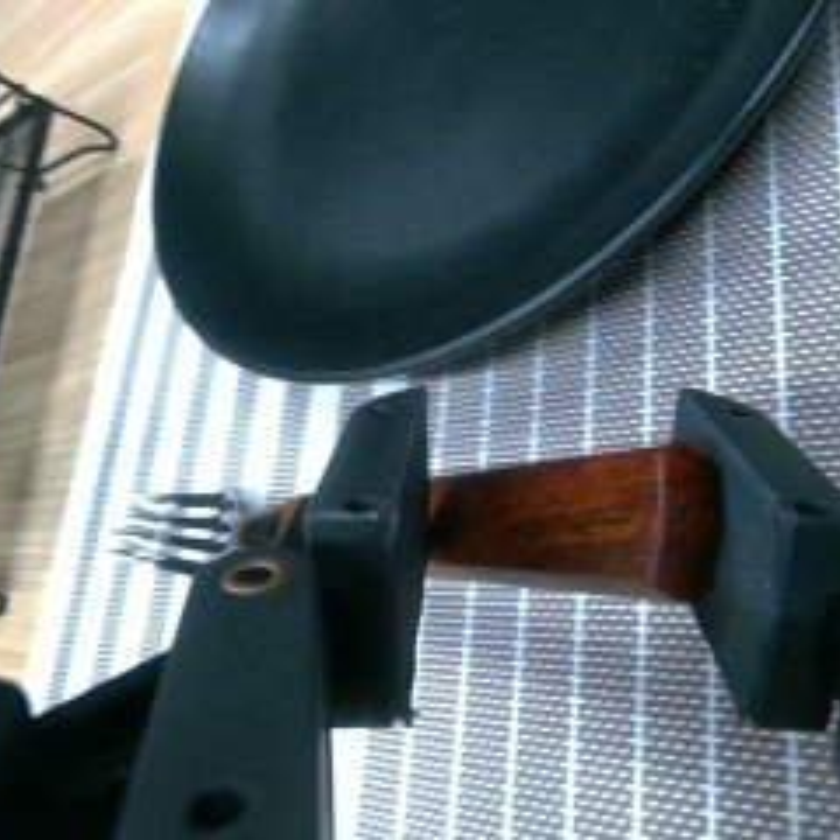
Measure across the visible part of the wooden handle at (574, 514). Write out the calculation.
Physical size ≈ 1.5 cm
Edge pixels: (568, 585), (580, 460)
Size in the image = √((580 - 568)² + (585 - 460)²) = 126 px
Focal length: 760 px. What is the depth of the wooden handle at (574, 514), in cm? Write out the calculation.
Depth = focal length × physical size / size in the image = 760 × 1.5 / 126 = 9.0 cm
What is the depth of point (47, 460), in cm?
28.6
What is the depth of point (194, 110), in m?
0.248
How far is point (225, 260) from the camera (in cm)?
21.9
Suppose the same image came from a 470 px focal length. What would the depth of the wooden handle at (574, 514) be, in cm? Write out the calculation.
Depth = focal length × physical size / size in the image = 470 × 1.5 / 126 = 5.6 cm
